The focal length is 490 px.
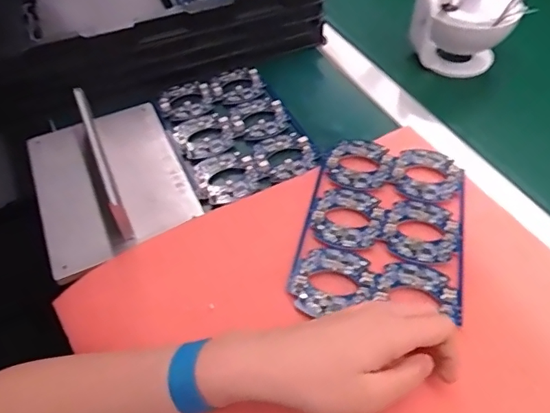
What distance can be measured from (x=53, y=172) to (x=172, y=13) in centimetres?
22.3

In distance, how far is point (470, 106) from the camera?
64.3cm

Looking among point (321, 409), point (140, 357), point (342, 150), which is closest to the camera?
point (321, 409)

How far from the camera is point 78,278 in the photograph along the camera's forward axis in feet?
1.43

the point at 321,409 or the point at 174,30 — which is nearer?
the point at 321,409

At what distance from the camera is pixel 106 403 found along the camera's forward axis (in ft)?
1.10

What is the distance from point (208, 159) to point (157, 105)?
0.365 ft

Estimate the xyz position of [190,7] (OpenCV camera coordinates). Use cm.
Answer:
(-9.9, -23.3, 57.1)

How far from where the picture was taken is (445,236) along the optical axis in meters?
0.43

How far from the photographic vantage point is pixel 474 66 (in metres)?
0.62

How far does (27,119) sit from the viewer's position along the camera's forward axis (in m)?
0.57

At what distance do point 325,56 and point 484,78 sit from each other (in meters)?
0.21

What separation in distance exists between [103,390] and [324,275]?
186 millimetres

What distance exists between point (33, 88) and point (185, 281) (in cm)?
29.2

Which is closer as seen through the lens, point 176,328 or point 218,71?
point 176,328

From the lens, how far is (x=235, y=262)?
0.43 meters

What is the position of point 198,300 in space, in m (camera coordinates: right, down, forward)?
(-0.063, 0.077, 0.412)

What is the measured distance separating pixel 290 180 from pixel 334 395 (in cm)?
23.6

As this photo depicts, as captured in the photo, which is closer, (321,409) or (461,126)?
(321,409)

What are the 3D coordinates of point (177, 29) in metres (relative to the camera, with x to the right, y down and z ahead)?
(-0.113, -0.206, 0.566)

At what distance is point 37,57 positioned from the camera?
0.52 meters

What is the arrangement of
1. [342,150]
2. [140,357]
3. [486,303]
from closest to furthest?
[140,357], [486,303], [342,150]

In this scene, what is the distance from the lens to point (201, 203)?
0.49 metres
